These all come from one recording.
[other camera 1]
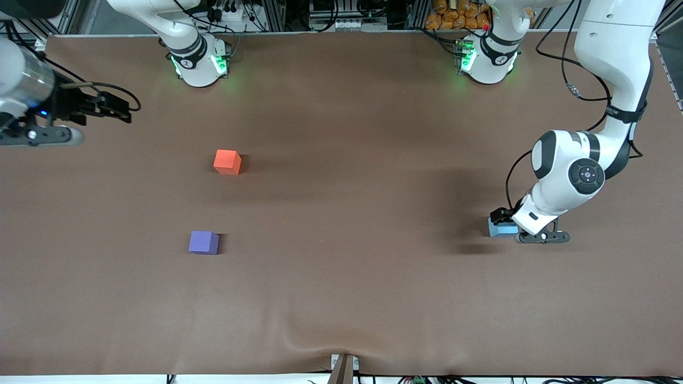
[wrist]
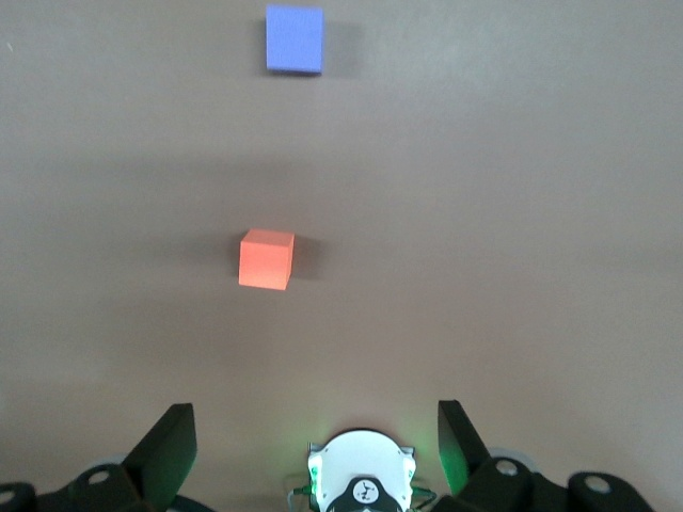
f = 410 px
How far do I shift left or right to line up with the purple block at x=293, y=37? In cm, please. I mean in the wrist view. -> Looks like 4.0 cm to the left.
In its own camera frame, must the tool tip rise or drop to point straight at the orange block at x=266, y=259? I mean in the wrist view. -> Go up.
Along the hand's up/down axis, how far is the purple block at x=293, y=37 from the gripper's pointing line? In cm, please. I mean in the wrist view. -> A correction of 26.1 cm up.
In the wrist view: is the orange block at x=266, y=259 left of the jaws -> Yes
